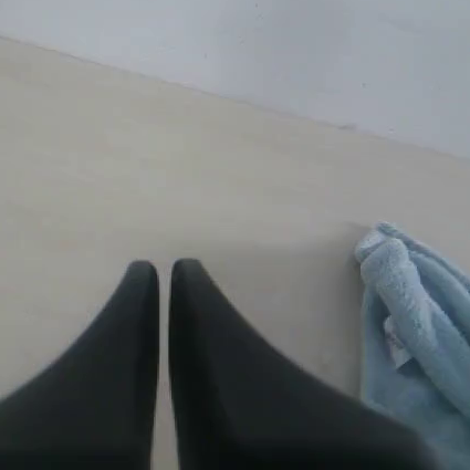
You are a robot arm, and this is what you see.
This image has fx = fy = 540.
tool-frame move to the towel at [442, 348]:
Right 19.3 cm, down 17.3 cm, forward 21.7 cm
